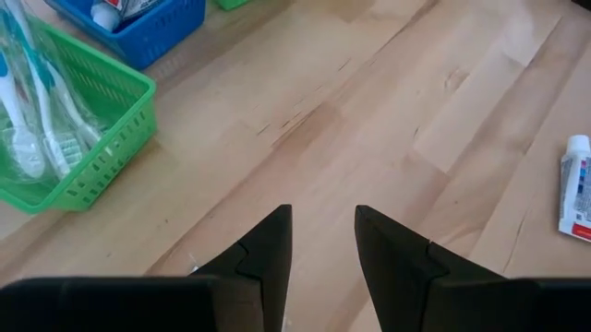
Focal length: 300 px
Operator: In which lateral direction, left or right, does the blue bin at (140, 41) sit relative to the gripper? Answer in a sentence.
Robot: With the gripper as reference, the blue bin at (140, 41) sits to the left.
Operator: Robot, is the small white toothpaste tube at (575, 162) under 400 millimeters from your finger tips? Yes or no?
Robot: yes
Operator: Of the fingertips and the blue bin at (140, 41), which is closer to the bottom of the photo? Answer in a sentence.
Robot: The fingertips are closer to the bottom edge than the blue bin at (140, 41).
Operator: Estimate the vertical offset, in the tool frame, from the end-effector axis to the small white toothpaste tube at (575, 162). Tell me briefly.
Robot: The gripper should go 35 millimeters down.
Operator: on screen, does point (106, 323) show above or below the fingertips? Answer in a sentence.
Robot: Point (106, 323) appears below the fingertips in the photo.
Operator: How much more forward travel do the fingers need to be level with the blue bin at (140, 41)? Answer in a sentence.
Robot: The gripper's remaining advance to be level with the blue bin at (140, 41) is 176 millimeters.
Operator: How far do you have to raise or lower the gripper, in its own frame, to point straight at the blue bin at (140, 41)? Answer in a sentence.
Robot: In the tool frame, the up-or-down offset from the tool line to the blue bin at (140, 41) is 71 millimeters up.
